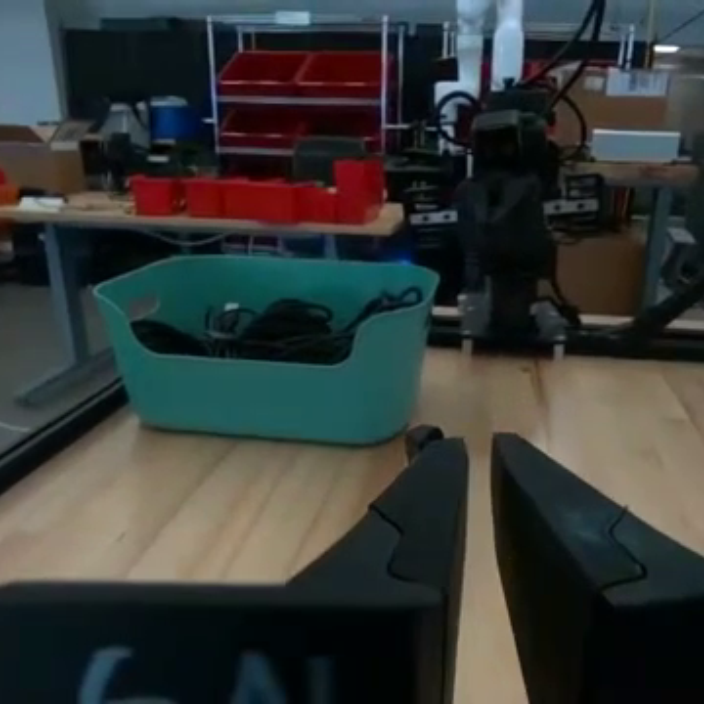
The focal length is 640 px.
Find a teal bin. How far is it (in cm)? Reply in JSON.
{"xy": [341, 401], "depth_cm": 49.8}
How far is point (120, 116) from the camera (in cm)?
357.9
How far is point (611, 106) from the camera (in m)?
2.231
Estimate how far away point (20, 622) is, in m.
0.034
